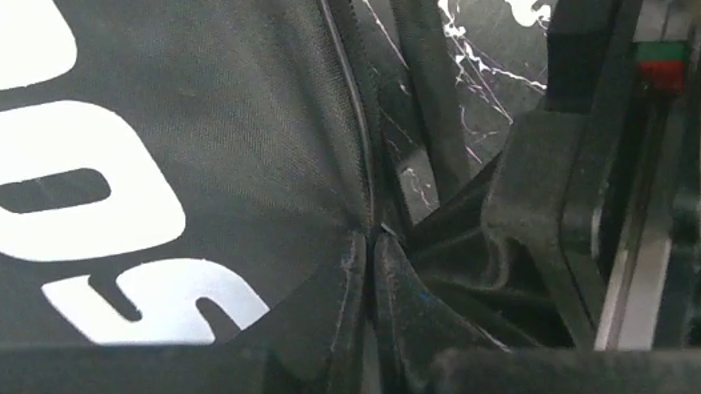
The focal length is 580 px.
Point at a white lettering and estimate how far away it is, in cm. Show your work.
Position in the image: (32, 143)
Opposite edges: (26, 108), (54, 260)
Size in pixels = √((54 - 26)² + (260 - 108)²) = 155 px
Real size ≈ 5.4 cm
Depth = focal length × real size / size in pixels = 580 × 5.4 / 155 = 20.2 cm
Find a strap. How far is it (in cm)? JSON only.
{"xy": [432, 53], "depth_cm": 22.9}
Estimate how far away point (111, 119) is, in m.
0.193
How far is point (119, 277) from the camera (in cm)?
21.1
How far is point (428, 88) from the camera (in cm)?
23.2
